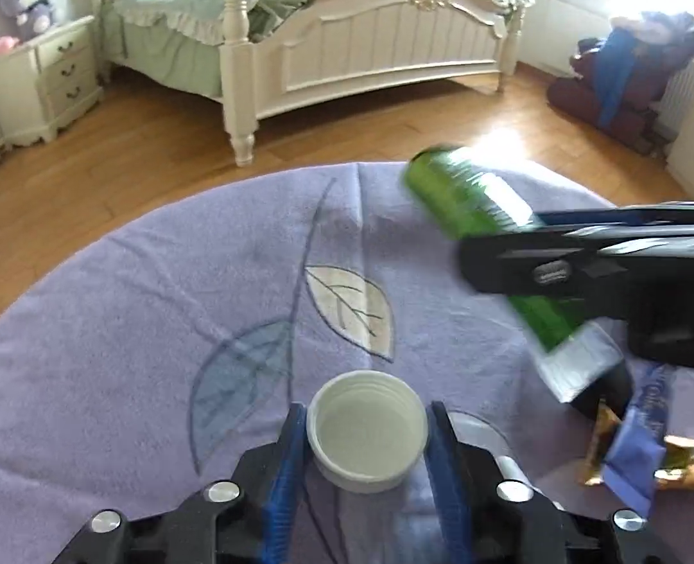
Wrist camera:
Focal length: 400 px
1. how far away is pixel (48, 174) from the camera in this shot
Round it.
I'd say 1.37 meters.
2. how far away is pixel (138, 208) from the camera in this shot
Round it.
I'd say 1.15 meters.
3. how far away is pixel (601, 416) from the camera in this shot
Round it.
I'd say 0.11 meters.
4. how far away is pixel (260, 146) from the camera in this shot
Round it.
I'd say 1.42 meters.
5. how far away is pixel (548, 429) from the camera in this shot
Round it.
I'd say 0.12 meters.
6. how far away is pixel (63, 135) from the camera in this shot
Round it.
I'd say 1.66 meters.
